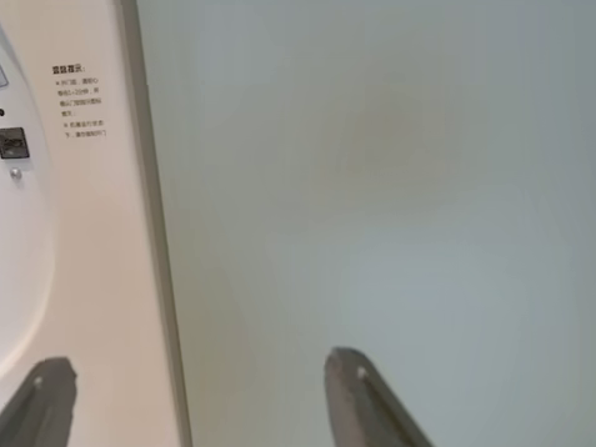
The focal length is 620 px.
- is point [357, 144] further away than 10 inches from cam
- Yes.
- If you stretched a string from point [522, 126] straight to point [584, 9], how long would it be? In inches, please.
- Approx. 2.7 inches.
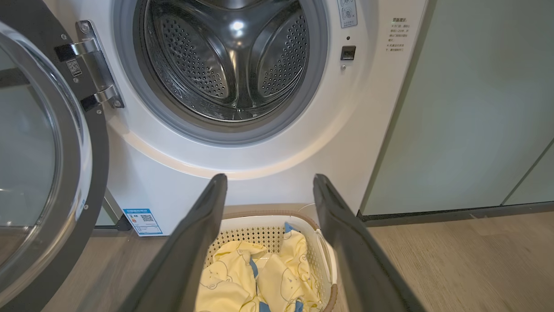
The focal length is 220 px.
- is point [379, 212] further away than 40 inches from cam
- No.
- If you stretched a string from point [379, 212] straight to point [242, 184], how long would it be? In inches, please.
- Approx. 14.7 inches.
